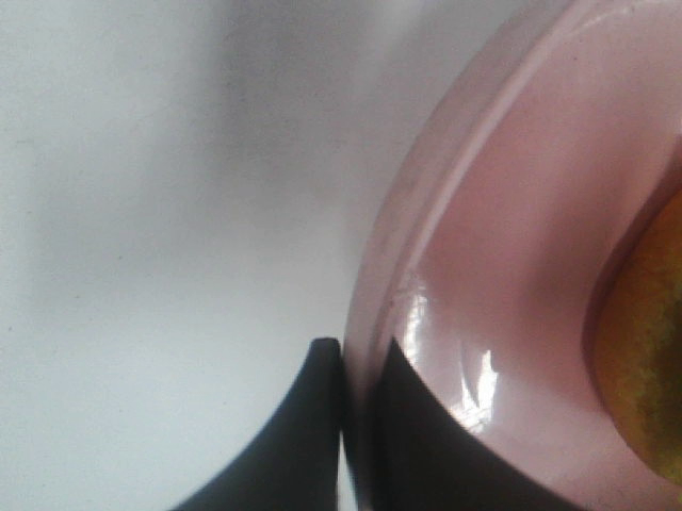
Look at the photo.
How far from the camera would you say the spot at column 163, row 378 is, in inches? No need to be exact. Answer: Around 7 inches.
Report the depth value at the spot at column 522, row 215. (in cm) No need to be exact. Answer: 13 centimetres, roughly.
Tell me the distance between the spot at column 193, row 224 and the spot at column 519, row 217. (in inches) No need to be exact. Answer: It comes to 4 inches.
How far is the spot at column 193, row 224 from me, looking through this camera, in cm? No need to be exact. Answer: 16 centimetres or so.
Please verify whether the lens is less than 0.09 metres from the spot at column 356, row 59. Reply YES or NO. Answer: NO.
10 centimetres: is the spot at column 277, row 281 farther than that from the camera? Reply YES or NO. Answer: YES.
